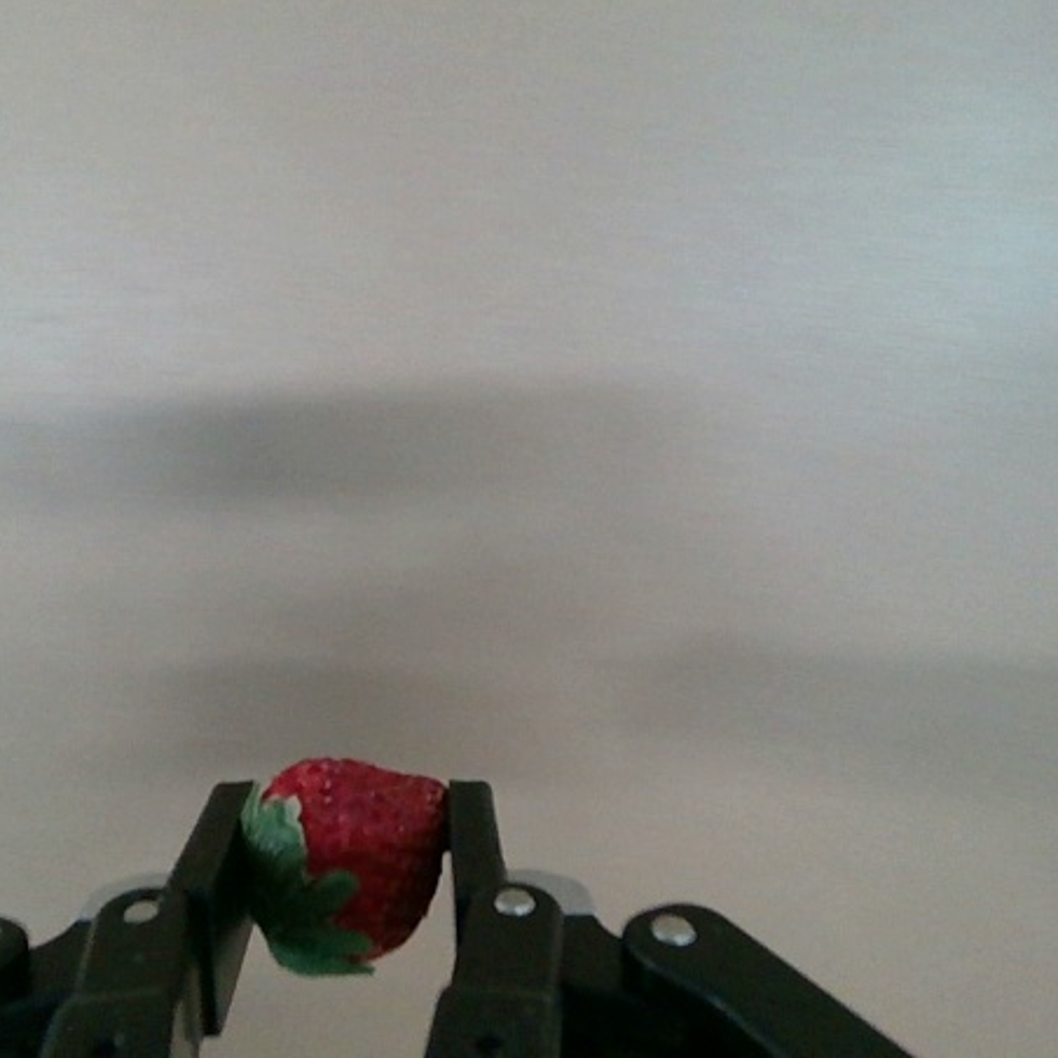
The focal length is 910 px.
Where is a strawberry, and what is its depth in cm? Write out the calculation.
Location: (345, 836)
Opposite edges: (345, 759), (345, 972)
Size in the image = 972 - 759 = 213 px
True size ≈ 3.0 cm
Depth = focal length · true size / size in the image = 910 · 3.0 / 213 = 12.8 cm
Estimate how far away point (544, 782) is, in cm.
24.9
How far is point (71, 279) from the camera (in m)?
0.253
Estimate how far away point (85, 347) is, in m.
0.256
